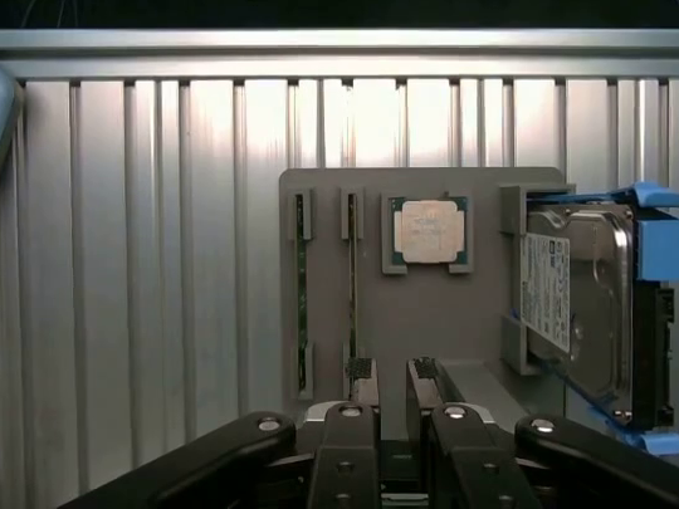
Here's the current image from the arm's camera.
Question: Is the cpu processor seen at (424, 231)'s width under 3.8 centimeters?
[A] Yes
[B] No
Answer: [B] No

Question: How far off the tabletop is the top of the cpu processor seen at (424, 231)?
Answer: 2 centimeters

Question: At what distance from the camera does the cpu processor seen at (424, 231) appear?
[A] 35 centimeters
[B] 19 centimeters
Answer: [A] 35 centimeters

